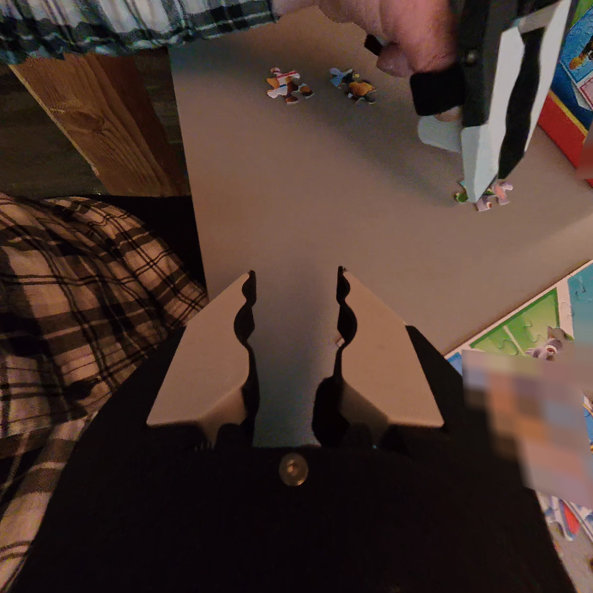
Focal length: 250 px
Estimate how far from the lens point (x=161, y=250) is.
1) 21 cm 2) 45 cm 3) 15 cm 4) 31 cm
4)
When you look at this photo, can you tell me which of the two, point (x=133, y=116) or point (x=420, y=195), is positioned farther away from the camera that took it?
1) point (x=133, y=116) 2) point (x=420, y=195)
1)
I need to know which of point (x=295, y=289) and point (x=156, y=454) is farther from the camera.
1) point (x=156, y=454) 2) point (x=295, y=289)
2)
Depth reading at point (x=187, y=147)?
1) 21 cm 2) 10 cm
1)
